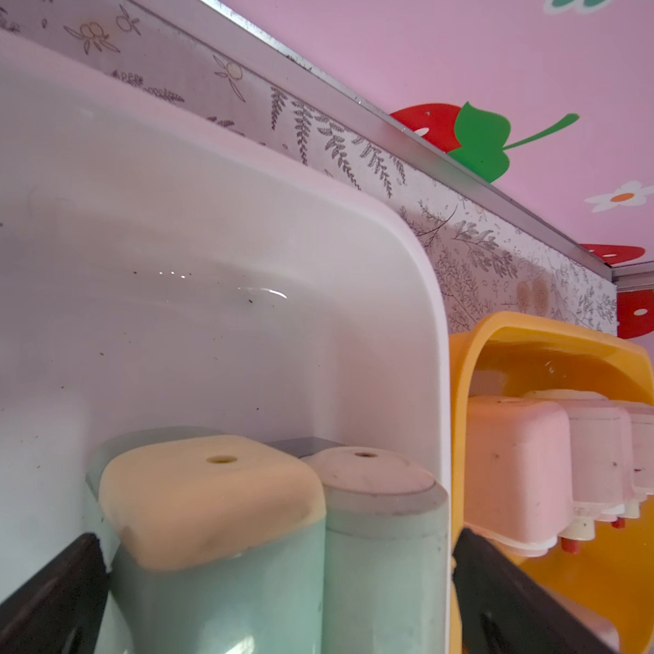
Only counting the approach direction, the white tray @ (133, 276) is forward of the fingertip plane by eight centimetres.
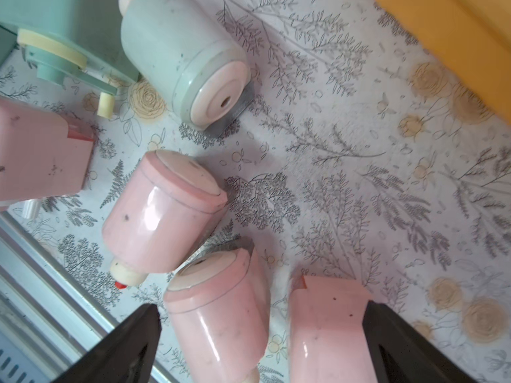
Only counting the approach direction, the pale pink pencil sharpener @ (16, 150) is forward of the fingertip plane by nine centimetres.
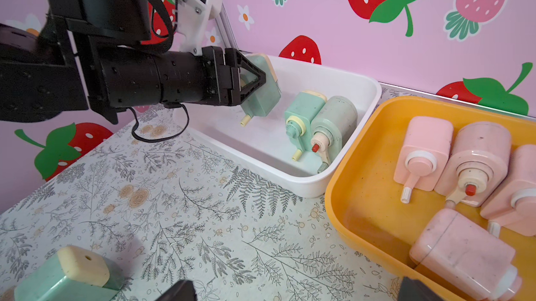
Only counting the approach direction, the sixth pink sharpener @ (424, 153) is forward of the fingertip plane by nineteen centimetres.
